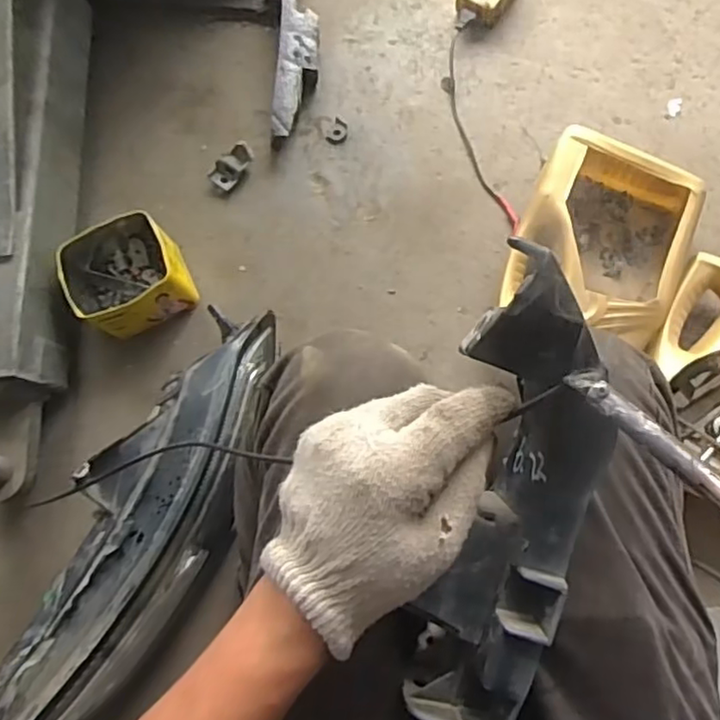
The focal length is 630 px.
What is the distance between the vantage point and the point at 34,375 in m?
0.808

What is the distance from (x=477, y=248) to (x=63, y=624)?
65.5 cm

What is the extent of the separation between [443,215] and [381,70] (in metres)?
0.266

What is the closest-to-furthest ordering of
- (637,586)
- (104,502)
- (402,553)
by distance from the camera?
(402,553)
(637,586)
(104,502)

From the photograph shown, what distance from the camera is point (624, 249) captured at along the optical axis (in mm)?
831

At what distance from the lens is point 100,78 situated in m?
0.977

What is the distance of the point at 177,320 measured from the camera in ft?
2.922

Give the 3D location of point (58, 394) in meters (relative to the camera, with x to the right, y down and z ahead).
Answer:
(-0.386, 0.043, 0.855)

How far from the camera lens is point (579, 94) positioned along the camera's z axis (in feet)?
3.008

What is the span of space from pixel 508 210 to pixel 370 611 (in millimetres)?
705

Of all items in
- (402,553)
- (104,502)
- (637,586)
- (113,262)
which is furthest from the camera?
(113,262)

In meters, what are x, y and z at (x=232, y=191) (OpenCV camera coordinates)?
(-0.181, -0.246, 0.934)

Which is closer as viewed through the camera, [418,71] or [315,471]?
[315,471]

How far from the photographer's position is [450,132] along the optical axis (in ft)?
3.012

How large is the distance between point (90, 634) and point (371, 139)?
723 millimetres

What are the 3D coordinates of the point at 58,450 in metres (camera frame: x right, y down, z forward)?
(-0.389, 0.118, 0.866)

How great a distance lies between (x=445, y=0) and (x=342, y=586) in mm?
988

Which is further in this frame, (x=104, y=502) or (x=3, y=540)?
(x=3, y=540)

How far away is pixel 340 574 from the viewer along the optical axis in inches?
10.64

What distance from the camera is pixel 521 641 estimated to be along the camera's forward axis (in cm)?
31.0

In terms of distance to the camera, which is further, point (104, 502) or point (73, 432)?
point (73, 432)

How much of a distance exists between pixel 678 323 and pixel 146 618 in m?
0.708

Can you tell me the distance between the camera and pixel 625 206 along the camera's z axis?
32.95 inches
